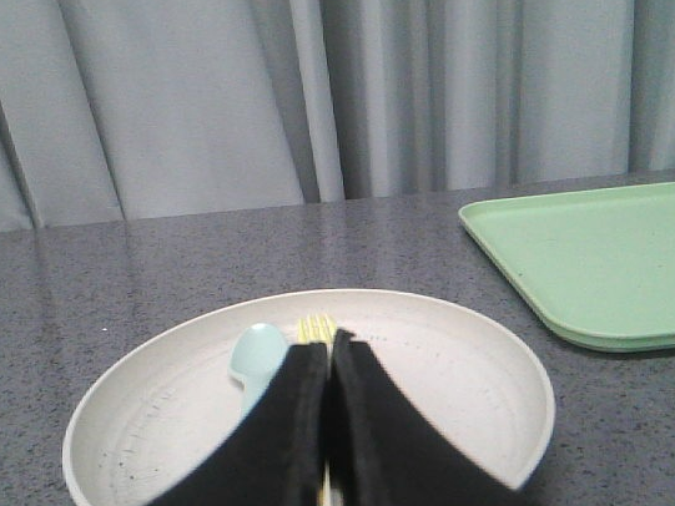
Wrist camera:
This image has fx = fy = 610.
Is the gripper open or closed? The gripper looks closed, with its fingertips together.
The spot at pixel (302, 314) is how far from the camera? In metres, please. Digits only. 0.356
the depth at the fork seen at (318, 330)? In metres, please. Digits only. 0.346
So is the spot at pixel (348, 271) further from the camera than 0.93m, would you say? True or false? False.
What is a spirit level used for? A spirit level is used to check whether a surface is perfectly horizontal or vertical.
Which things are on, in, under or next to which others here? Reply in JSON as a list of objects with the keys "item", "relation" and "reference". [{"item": "spoon", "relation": "on", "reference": "plate"}, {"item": "fork", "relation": "on", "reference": "plate"}, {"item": "spoon", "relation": "next to", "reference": "fork"}, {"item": "plate", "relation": "on", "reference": "speckled surface"}, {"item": "tray", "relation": "on", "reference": "speckled surface"}]
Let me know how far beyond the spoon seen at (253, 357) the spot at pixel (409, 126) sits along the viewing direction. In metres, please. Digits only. 0.325
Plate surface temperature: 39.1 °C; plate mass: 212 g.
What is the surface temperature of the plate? 39.1 °C
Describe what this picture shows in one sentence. A dark gripper reaches over a round white plate holding a pale blue spoon and a yellow fork, with a green tray to the right on a dark speckled surface and grey curtain-like fabric behind.
